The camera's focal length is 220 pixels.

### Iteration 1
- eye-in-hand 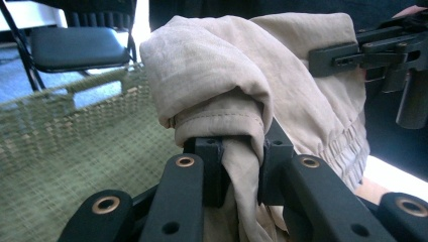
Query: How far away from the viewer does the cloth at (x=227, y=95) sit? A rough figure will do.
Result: I'd say 88 mm.
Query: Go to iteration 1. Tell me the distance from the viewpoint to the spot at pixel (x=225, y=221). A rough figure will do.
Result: 84 mm.
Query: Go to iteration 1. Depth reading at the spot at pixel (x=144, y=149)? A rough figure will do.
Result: It's about 381 mm away.

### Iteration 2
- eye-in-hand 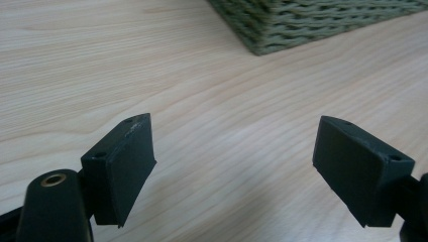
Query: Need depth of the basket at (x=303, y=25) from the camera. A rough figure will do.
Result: Roughly 178 mm from the viewpoint.
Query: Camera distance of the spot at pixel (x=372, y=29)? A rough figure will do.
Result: The depth is 237 mm.
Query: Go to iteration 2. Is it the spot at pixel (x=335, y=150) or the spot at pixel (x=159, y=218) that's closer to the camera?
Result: The closer one is the spot at pixel (x=335, y=150).
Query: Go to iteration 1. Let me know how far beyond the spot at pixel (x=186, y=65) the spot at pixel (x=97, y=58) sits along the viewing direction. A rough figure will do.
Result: Roughly 847 mm farther from the camera.
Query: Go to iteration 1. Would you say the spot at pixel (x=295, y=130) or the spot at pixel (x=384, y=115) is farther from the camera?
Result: It would be the spot at pixel (x=384, y=115).
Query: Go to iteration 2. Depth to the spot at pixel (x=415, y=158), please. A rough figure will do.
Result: It's roughly 147 mm from the lens.
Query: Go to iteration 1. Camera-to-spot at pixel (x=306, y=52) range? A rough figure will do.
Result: 197 mm from the camera.
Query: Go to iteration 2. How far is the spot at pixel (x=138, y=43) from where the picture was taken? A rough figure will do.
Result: That's 173 mm.
